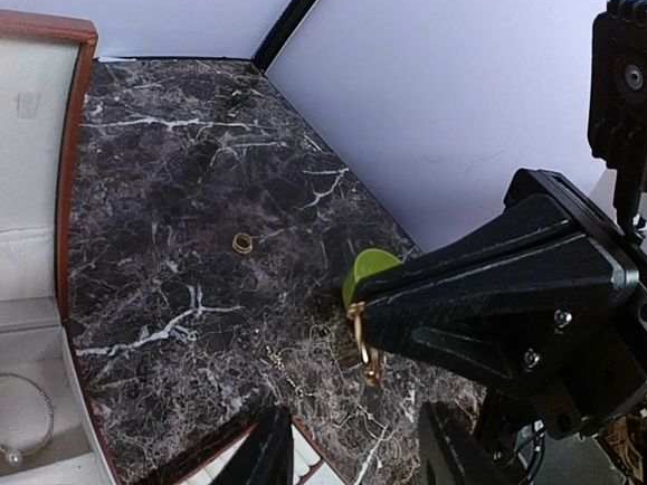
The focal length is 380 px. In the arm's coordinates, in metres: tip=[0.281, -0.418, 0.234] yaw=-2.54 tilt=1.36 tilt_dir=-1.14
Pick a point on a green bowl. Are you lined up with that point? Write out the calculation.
Green bowl: pixel (378, 256)
Spot straight below the gripper: below the picture
Offset right in the picture ~ 0.163 m
Offset up in the picture ~ 0.293 m
Picture right, in the arm's axes = (cos(yaw), sin(yaw)) = (cos(-2.54), sin(-2.54)) = (-0.824, -0.566)
Picture up, in the arm's axes = (-sin(yaw), cos(yaw)) = (0.566, -0.824)
Move = offset right * picture right + offset up * picture up = 0.163 * (-0.824, -0.566) + 0.293 * (0.566, -0.824) = (0.032, -0.334) m
New position = tip + move = (0.281, -0.418) + (0.032, -0.334) = (0.313, -0.752) m
Distance to move = sqrt(0.032**2 + (-0.334)**2) = 0.336 m
Lined up (within 0.02 m)? 0.336 >= 0.02, so no
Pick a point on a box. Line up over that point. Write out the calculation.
Box: pixel (46, 49)
Spot straight below the gripper: below the picture
Offset right in the picture ~ -0.152 m
Offset up in the picture ~ 0.096 m
Picture right, in the arm's axes = (cos(yaw), sin(yaw)) = (cos(-2.54), sin(-2.54)) = (-0.824, -0.566)
Picture up, in the arm's axes = (-sin(yaw), cos(yaw)) = (0.566, -0.824)
Move = offset right * picture right + offset up * picture up = -0.152 * (-0.824, -0.566) + 0.096 * (0.566, -0.824) = (0.180, 0.007) m
New position = tip + move = (0.281, -0.418) + (0.180, 0.007) = (0.461, -0.411) m
Distance to move = sqrt(0.180**2 + 0.007**2) = 0.180 m
Already lined up (within 0.02 m)? 0.180 >= 0.02, so no
